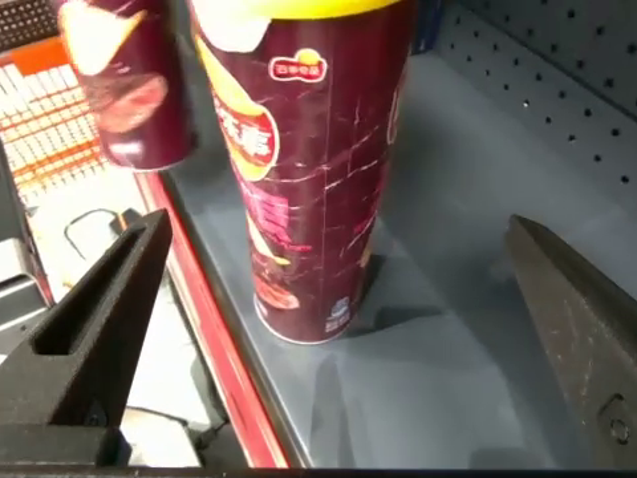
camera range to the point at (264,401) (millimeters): 251
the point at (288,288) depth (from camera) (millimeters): 214
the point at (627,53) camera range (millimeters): 294
